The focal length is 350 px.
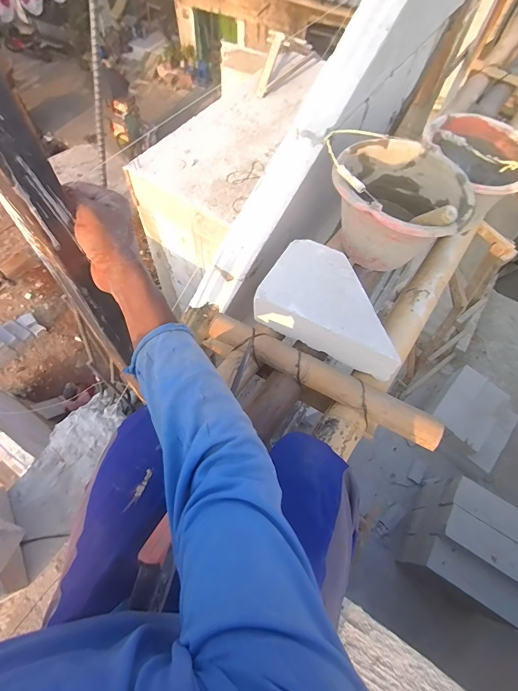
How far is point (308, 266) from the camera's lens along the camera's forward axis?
0.742m

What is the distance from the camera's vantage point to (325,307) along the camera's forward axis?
0.694 m

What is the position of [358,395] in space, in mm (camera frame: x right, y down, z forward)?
(195, 98, 688)

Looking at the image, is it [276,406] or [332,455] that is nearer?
[332,455]

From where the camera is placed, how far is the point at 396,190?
884 millimetres

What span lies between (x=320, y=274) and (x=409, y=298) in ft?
0.896

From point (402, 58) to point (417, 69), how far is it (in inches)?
10.70

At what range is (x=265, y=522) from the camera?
249 mm

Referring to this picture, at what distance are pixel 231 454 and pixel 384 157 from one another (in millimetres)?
824

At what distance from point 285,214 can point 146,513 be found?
0.715m

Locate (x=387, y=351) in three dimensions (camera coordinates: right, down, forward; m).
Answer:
(0.242, 0.011, 0.664)

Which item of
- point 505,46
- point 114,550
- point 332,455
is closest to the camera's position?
point 114,550

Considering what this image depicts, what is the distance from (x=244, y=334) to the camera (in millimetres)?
755

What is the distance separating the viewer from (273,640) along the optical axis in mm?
176

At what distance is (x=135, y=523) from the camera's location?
45.8 centimetres

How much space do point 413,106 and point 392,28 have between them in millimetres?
1180

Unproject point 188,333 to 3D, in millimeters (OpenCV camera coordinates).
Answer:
(-72, -12, 357)

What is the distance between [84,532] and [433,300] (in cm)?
83.7

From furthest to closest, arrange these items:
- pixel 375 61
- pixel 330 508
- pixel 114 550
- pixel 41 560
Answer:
pixel 375 61 > pixel 41 560 > pixel 330 508 > pixel 114 550

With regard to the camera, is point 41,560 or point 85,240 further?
point 41,560

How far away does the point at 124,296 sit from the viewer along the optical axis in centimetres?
35.4

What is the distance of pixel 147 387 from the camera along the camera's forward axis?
33.1 centimetres

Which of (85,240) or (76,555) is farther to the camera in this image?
(76,555)
